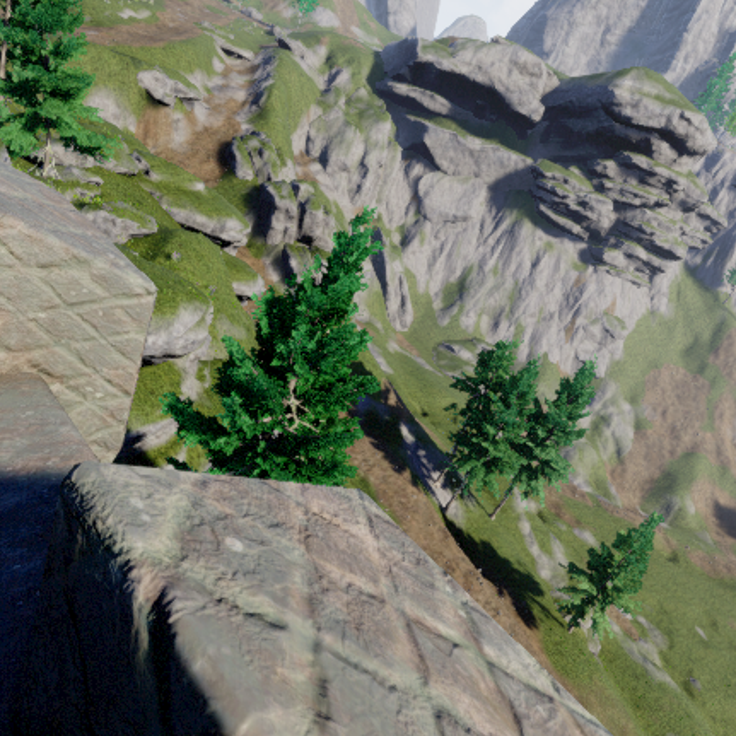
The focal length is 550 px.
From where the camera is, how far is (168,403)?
12.1 m

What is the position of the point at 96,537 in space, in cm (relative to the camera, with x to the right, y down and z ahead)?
(-51, 32, 105)

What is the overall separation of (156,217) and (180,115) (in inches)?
1044

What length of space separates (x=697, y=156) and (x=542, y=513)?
5780cm

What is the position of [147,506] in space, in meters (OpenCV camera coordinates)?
(-0.46, 0.28, 1.15)

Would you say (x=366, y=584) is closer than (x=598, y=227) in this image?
Yes

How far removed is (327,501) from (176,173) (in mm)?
40196

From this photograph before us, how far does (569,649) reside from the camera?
116 feet

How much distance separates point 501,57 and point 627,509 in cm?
6334

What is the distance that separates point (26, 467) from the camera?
7.39ft

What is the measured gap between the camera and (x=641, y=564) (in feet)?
107

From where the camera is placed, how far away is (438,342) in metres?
75.0

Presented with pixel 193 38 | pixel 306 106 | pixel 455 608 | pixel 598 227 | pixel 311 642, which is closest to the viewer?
pixel 311 642

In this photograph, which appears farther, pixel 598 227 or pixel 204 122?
pixel 598 227

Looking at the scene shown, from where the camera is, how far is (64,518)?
114cm

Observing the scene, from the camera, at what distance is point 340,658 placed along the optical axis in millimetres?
1117

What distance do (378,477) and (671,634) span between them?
32.2m

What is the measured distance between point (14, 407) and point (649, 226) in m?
88.9

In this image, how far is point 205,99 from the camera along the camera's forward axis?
59.5m

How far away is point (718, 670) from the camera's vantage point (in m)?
47.0

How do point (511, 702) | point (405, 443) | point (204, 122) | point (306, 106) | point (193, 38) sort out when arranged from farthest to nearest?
point (306, 106) > point (193, 38) > point (204, 122) > point (405, 443) > point (511, 702)

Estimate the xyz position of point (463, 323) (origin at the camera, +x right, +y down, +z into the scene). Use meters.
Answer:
(13.56, -6.42, 76.77)

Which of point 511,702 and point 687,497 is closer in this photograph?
point 511,702
